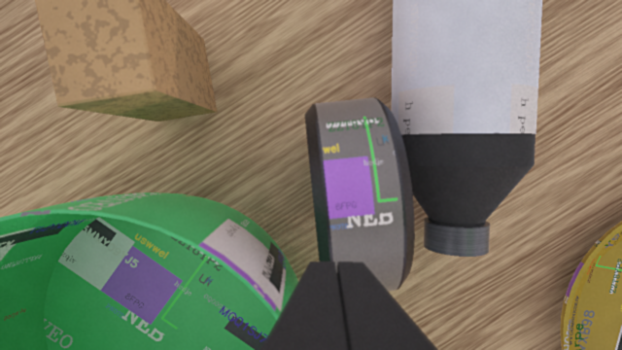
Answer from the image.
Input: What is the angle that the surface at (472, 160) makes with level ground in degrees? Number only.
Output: 11
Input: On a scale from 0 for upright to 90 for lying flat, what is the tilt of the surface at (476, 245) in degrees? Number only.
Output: 74
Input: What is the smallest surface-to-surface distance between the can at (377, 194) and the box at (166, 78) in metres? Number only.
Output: 0.049
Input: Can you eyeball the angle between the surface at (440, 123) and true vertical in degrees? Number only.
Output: 56
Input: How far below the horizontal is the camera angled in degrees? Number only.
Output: 85
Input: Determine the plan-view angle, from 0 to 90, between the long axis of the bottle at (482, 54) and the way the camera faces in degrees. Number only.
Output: 5
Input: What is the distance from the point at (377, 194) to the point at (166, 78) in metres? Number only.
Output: 0.087
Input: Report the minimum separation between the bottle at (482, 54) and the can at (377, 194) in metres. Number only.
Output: 0.005
